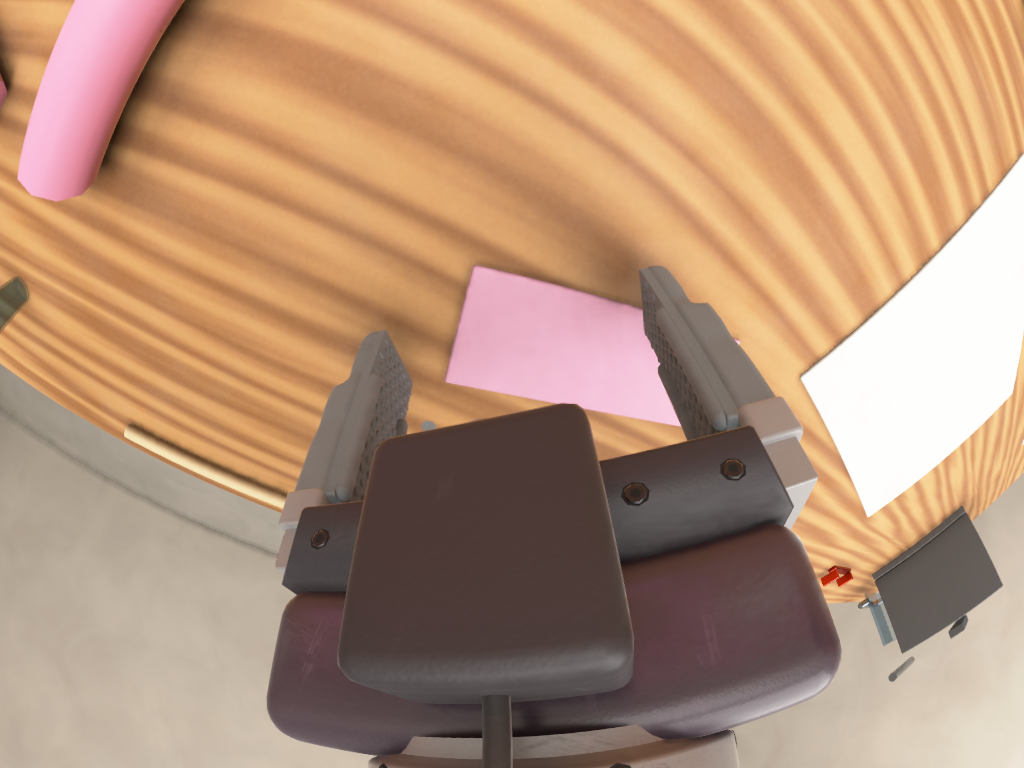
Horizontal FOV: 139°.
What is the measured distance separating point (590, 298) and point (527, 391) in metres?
0.055

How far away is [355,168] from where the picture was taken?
0.129m

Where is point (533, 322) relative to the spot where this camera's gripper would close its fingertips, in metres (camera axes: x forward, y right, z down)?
(0.015, 0.007, -0.004)

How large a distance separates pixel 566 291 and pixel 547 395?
0.181ft

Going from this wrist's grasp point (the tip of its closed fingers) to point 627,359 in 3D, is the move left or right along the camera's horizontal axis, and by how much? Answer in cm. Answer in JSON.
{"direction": "right", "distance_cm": 5.0}

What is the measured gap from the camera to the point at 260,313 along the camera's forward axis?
0.542 feet

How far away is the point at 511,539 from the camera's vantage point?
0.140 ft

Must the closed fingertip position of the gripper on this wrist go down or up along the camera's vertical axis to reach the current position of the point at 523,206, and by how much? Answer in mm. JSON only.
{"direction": "up", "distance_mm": 43}

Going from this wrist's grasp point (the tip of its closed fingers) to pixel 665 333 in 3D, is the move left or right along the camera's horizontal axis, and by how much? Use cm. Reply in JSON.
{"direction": "right", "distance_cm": 4.2}

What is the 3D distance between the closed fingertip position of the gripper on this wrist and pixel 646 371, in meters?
0.072

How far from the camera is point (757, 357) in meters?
0.192

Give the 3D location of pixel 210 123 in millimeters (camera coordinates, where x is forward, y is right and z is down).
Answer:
(109, -113, -98)

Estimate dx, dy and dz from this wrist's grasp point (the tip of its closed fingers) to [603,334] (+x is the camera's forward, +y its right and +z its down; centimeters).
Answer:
(2.0, 3.7, 0.0)

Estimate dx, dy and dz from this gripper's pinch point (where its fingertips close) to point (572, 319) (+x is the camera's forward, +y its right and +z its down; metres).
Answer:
(0.015, 0.023, -0.006)

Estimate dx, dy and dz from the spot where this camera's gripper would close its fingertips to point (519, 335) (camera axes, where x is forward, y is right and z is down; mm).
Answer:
(19, 1, 1)

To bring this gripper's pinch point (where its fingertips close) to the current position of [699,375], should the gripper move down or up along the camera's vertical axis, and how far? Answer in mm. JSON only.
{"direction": "down", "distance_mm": 19}

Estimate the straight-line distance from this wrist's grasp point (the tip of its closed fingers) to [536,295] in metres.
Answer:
0.017

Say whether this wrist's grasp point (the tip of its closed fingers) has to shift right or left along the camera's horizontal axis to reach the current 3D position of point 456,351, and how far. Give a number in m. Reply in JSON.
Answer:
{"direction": "left", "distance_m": 0.026}

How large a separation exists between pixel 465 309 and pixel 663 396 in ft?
0.351

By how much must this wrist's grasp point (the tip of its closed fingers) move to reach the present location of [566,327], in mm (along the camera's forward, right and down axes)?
(17, 21, -3)
